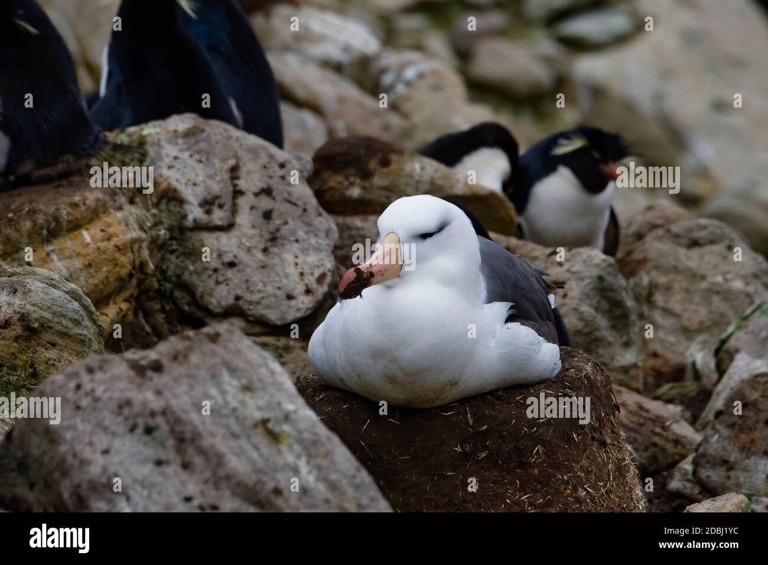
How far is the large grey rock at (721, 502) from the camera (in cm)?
571.5
